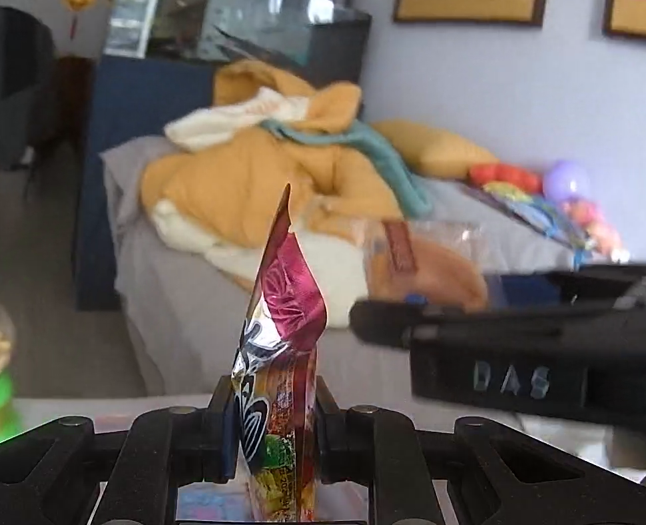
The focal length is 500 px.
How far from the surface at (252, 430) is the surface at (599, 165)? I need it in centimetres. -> 120.9 centimetres.
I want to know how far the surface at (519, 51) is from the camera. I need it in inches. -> 49.7 inches.
